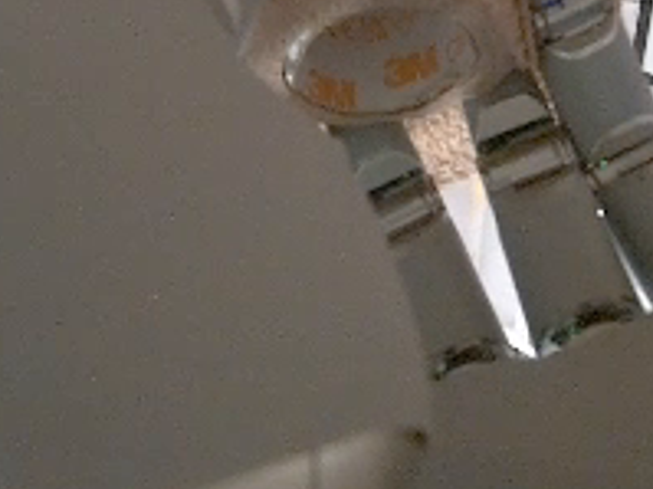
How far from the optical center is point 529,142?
0.417 ft

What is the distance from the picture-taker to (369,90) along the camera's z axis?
0.130 metres

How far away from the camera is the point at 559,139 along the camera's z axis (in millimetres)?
125

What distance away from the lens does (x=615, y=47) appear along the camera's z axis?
120 mm

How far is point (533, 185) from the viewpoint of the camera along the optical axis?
125 millimetres

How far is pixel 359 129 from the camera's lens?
136mm

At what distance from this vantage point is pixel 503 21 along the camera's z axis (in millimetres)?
119

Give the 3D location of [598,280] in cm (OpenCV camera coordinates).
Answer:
(4.3, 0.5, 11.5)

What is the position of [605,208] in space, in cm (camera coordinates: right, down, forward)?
(4.7, -0.6, 12.0)

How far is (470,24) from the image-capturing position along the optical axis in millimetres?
118

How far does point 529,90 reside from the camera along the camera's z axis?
0.426ft
